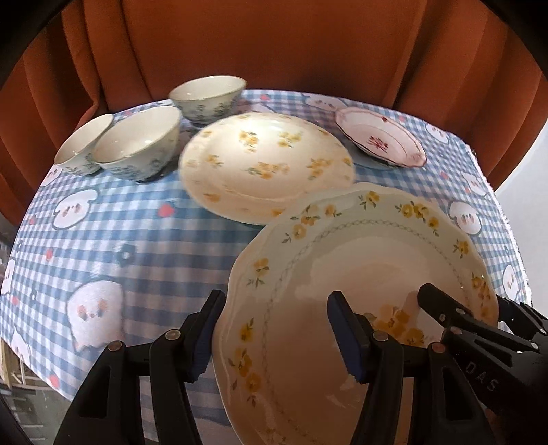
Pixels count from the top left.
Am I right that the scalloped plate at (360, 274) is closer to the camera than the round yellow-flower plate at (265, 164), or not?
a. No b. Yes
b
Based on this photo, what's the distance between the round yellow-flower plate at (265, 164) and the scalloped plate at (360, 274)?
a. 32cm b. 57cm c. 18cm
c
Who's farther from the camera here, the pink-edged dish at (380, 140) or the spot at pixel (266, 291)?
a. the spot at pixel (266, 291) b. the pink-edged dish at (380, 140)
b
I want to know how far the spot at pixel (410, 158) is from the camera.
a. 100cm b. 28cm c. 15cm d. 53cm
b
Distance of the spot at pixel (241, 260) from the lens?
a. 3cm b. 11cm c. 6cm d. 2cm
b
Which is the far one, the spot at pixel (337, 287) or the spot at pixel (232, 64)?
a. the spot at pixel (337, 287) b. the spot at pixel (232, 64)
b
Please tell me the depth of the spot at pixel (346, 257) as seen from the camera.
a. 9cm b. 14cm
b
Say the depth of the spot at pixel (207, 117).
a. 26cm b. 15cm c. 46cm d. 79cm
a
